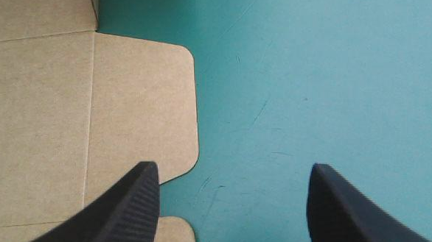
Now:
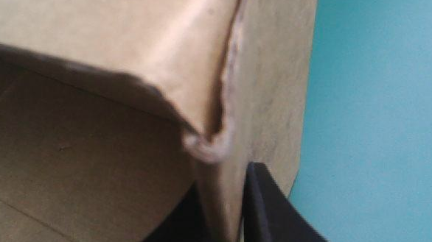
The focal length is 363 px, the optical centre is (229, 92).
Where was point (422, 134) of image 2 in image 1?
out of view
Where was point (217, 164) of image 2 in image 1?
moved
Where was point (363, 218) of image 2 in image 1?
[266, 0]
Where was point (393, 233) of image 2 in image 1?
[283, 3]
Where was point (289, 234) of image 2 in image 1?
on the gripper
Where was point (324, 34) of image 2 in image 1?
out of view
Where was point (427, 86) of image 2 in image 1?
out of view
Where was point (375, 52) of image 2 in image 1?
out of view
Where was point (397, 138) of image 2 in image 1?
out of view
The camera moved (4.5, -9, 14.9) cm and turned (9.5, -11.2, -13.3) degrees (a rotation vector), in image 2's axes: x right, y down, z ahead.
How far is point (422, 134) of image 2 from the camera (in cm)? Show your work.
Same point in image 1: out of view, so can't triangulate
Depth by eye ≈ 24.7 cm
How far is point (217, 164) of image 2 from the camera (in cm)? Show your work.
Same point in image 1: it moved, so can't triangulate
Depth by eye ≈ 7.9 cm
